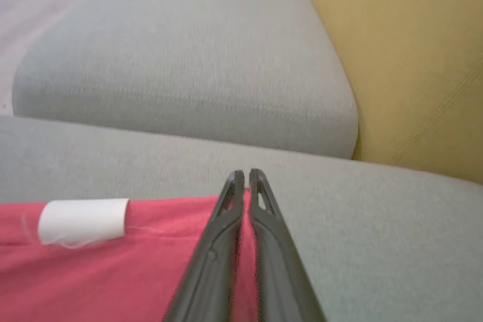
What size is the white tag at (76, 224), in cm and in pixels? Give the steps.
Physical size ≈ 5.3 cm
Edges: (38, 225), (124, 223)
Size in pixels = √((124 - 38)² + (225 - 223)²) = 86 px
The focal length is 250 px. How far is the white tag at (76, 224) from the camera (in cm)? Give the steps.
Depth = focal length × physical size / size in pixels = 250 × 5.3 / 86 = 15.4 cm
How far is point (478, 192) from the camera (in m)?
0.30
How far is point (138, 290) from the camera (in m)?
0.14
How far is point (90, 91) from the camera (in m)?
0.34
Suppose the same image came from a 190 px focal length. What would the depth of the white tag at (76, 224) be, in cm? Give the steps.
Depth = focal length × physical size / size in pixels = 190 × 5.3 / 86 = 11.7 cm
